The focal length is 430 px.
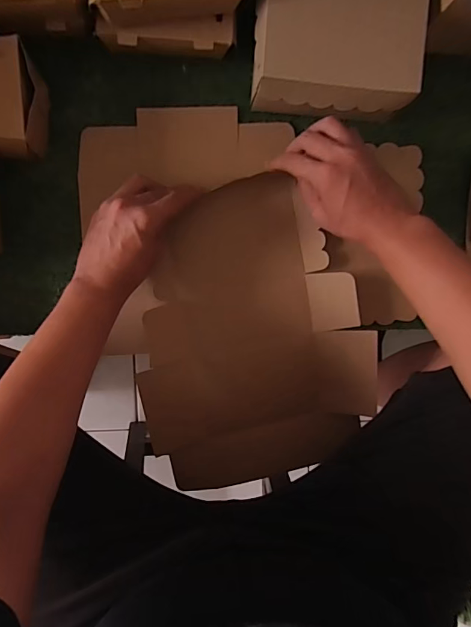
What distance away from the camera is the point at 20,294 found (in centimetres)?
52.3

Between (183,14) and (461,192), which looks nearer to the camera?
(183,14)

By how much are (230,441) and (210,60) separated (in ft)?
1.574

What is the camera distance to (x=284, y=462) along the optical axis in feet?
2.009

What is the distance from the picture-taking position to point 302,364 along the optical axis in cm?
58.2

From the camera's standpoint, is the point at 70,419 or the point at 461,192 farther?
the point at 461,192

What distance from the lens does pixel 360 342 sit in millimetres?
550

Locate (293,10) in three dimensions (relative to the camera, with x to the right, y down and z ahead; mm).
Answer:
(57, -303, 478)

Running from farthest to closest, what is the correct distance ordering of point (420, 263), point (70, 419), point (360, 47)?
point (360, 47), point (420, 263), point (70, 419)

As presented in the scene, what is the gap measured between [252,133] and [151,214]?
19.3cm

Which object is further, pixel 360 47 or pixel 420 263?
pixel 360 47

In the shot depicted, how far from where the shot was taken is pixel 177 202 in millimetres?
484

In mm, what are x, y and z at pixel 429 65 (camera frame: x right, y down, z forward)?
(235, -299, 583)

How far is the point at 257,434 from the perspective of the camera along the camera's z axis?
603mm

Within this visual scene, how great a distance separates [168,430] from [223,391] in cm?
9.2

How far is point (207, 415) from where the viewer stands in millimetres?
582

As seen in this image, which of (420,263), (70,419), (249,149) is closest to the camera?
(70,419)

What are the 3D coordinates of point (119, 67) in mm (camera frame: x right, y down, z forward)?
(-139, -288, 534)

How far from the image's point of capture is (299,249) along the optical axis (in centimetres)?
56.1

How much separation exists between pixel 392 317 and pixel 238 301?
0.200m

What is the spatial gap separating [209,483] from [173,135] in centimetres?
46.3

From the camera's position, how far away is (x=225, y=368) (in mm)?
579

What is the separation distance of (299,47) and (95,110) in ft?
0.805
